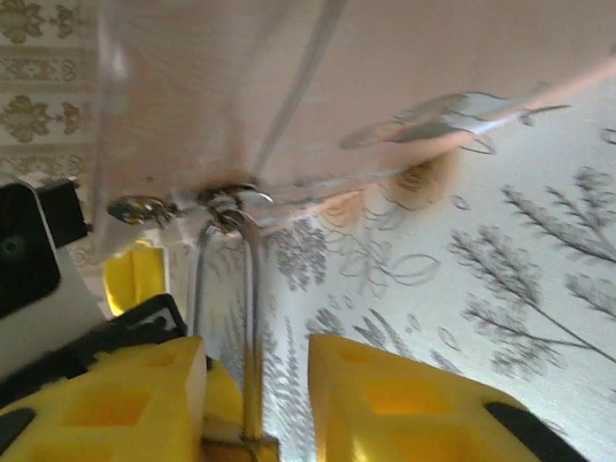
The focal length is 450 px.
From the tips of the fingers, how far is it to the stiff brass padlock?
I estimate 1.9 centimeters.

